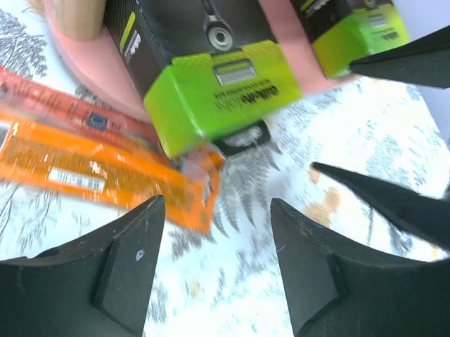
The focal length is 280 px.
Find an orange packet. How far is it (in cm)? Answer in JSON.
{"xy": [43, 156], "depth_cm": 17.1}
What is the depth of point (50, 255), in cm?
7.1
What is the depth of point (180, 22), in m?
0.167
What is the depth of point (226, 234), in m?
0.242
